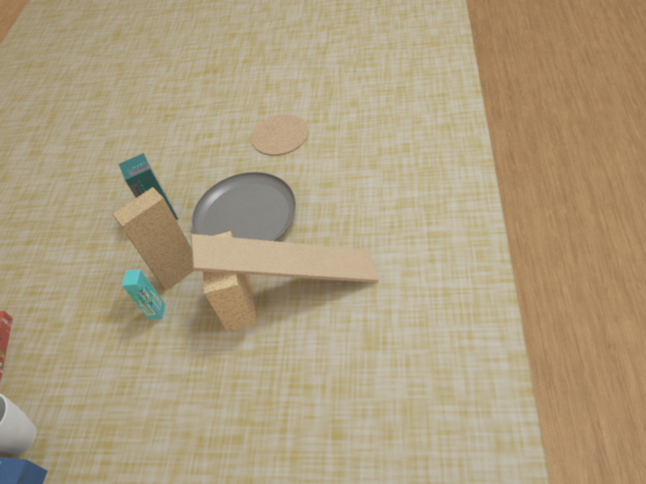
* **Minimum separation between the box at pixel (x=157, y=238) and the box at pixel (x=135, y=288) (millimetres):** 20 mm
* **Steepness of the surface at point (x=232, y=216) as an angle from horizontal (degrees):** 0°
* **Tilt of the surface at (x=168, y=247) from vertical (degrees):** 0°
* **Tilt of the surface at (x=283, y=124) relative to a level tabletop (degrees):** 0°
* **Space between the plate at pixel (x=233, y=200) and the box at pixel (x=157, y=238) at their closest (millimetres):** 18 mm
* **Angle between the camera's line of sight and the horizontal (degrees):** 52°
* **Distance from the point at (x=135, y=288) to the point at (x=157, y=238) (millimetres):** 63 mm
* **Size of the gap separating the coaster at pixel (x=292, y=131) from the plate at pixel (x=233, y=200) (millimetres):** 49 mm
